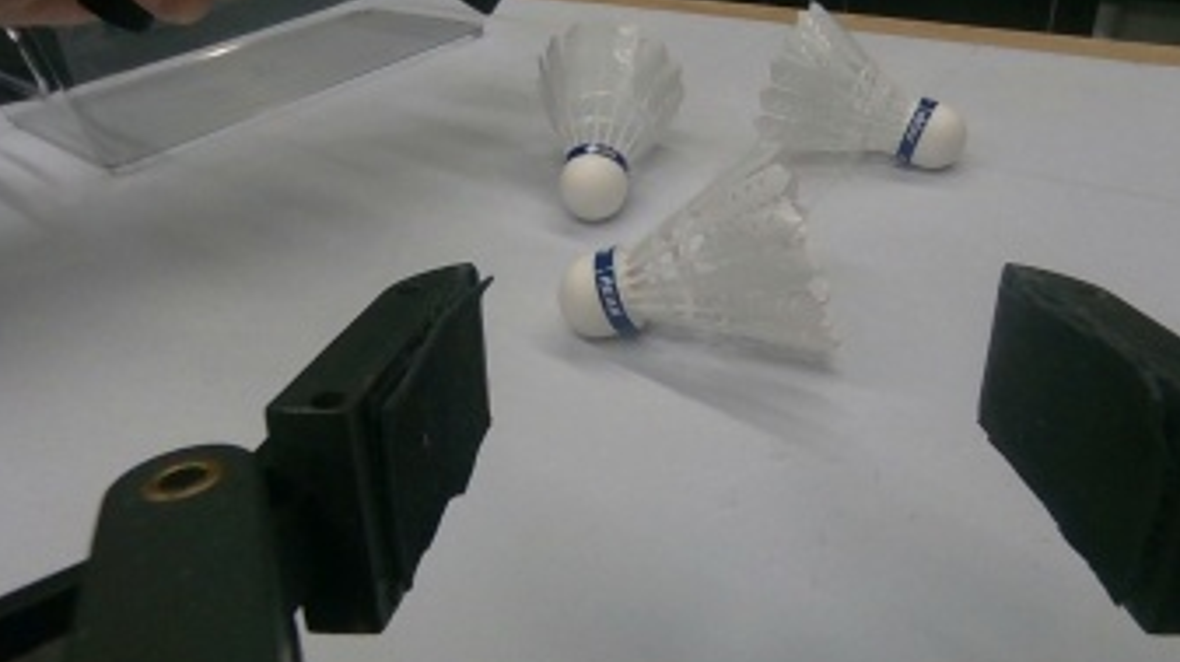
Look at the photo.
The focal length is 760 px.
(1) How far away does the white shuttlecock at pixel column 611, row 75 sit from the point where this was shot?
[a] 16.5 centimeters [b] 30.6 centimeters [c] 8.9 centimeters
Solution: b
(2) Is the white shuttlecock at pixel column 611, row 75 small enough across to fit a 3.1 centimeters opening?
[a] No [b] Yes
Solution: a
